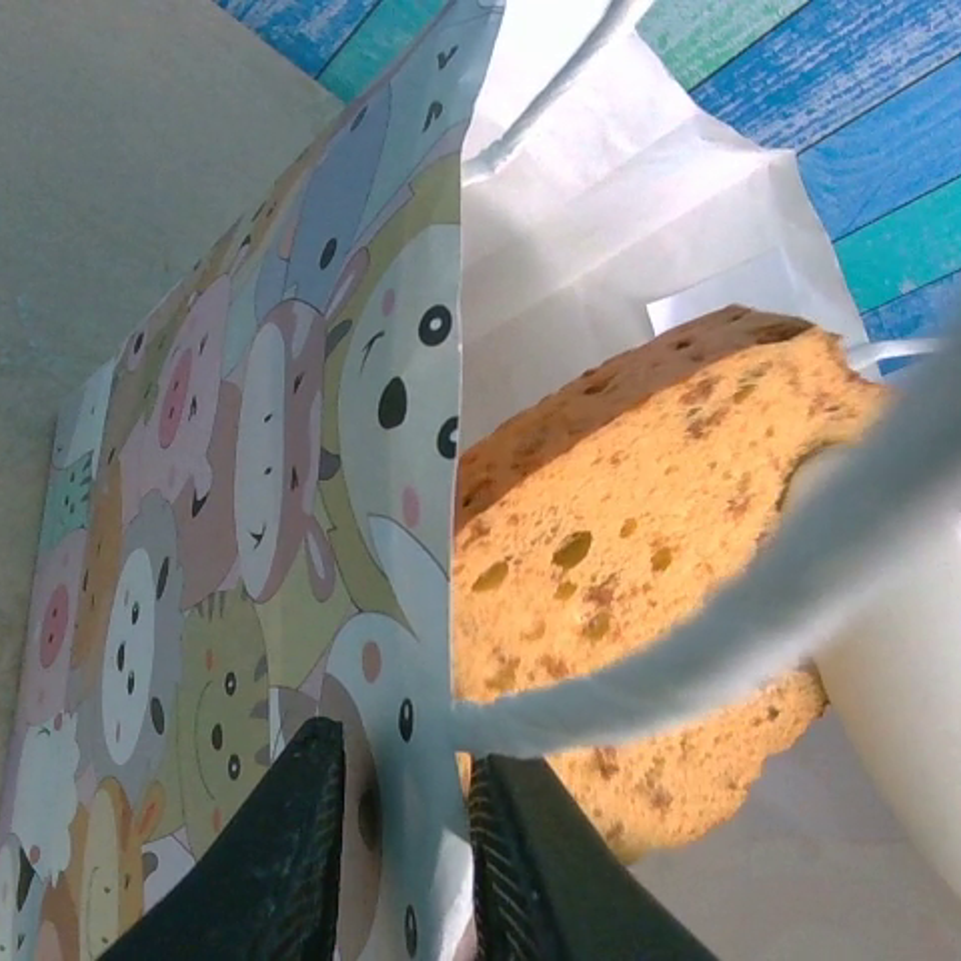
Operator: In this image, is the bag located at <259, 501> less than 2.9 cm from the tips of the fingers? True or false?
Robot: False
